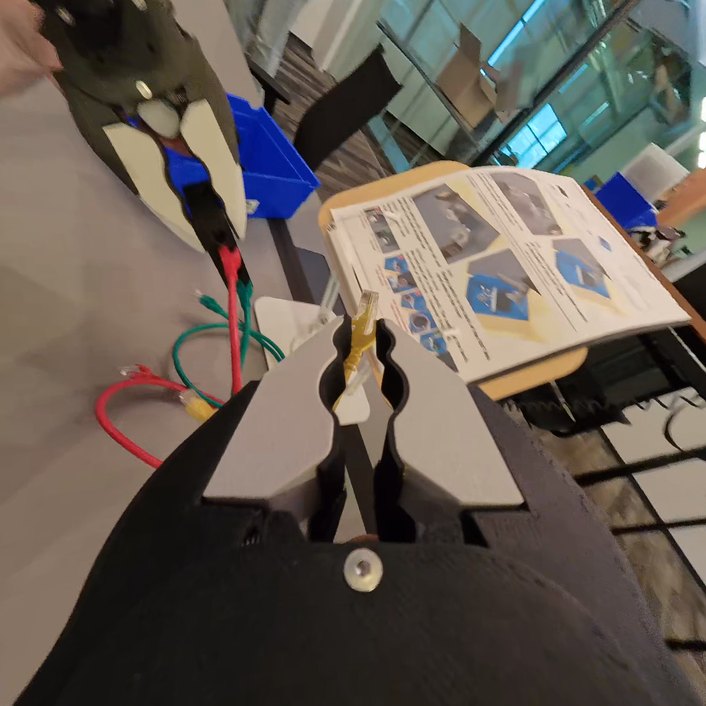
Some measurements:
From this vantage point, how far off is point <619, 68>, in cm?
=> 369.4
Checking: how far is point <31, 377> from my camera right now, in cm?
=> 29.9
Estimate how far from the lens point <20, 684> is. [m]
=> 0.214
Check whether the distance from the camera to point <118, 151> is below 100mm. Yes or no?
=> No.
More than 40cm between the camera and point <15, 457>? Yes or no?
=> No.
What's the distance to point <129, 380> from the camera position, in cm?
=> 33.7
